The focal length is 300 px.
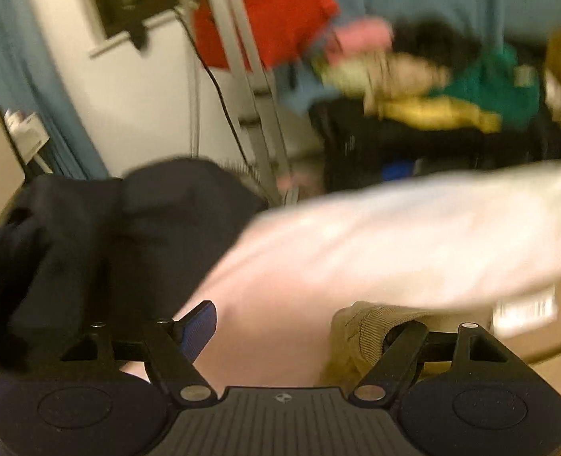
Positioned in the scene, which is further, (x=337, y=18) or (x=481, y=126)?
(x=337, y=18)

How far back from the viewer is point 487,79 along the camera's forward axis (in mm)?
543

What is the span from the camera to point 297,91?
777 mm

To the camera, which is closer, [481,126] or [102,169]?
[481,126]

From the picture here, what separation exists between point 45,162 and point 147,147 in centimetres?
53.3

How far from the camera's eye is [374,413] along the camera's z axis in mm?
52

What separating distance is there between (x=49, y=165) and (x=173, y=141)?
64.4 cm

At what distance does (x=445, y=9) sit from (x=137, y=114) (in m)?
1.26

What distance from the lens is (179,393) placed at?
59 millimetres

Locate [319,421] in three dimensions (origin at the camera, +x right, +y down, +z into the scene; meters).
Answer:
(0.008, 0.040, 0.051)

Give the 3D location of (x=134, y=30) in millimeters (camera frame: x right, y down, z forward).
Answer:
(-543, -738, 817)

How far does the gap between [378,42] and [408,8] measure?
0.28 metres

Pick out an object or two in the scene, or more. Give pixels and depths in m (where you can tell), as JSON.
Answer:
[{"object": "tan ribbed garment", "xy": [365, 328]}, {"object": "red garment", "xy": [273, 10], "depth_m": 0.532}, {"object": "dark garment", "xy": [122, 237]}, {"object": "metal stand", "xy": [250, 78]}]

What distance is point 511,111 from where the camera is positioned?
50.5cm

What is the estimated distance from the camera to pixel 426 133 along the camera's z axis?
554mm

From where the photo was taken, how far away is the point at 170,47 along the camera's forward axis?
88.9 centimetres

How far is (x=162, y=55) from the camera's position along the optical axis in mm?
908
